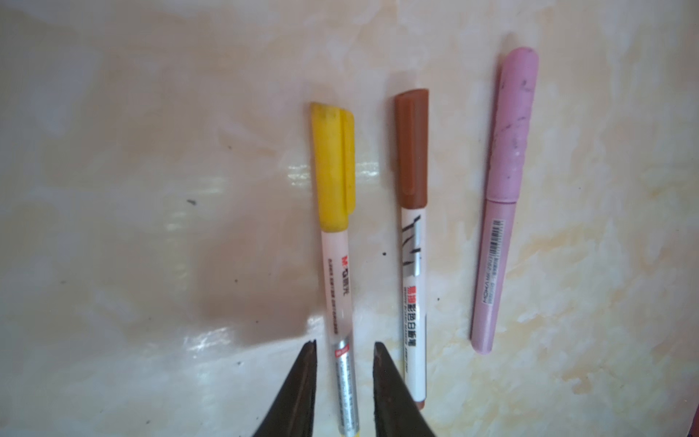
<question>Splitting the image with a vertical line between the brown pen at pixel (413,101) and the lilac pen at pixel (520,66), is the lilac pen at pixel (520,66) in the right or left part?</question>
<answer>Right.</answer>
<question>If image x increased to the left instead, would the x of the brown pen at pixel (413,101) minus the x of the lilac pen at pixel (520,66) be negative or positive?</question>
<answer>Positive.</answer>
